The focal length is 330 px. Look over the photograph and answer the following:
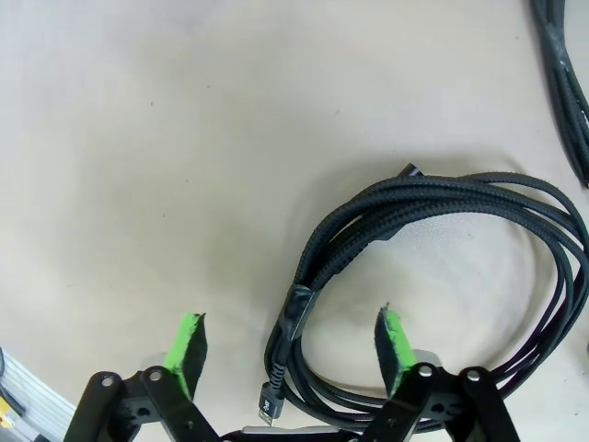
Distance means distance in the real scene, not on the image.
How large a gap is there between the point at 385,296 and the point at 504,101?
0.357 ft

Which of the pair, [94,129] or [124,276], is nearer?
[94,129]

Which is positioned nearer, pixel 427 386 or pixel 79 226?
pixel 427 386

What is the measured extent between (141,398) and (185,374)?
0.021 m

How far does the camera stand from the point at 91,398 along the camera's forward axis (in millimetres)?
76

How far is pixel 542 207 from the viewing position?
4.49 inches

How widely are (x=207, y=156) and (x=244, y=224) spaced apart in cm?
3.4

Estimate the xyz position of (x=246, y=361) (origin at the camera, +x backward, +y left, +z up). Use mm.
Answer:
(-176, 27, -74)

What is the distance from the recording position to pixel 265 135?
13.1 cm

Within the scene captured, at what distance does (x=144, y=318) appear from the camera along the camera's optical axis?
168 millimetres

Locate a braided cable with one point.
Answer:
(431, 203)

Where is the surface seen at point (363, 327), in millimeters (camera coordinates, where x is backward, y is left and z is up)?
(-164, -36, -51)

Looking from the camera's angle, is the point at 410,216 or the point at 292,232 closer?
the point at 410,216

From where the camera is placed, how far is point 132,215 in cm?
14.6

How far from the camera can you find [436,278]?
15.3cm

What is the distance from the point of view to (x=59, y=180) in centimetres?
14.0

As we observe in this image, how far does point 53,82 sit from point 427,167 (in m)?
0.181

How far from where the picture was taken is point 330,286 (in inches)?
6.13
